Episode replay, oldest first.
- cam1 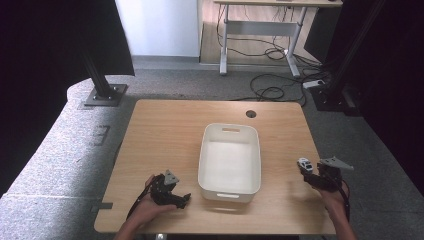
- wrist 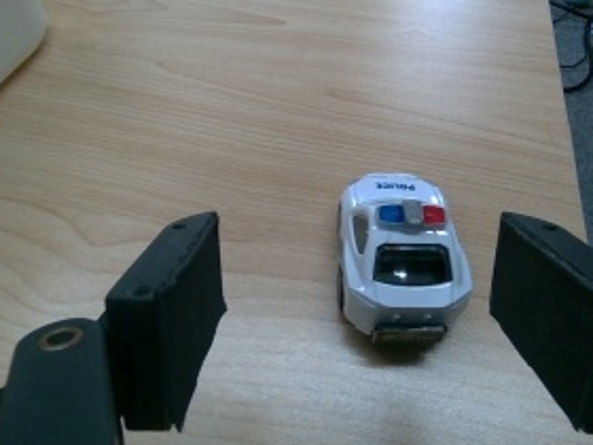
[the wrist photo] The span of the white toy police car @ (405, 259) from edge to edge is 4 cm.
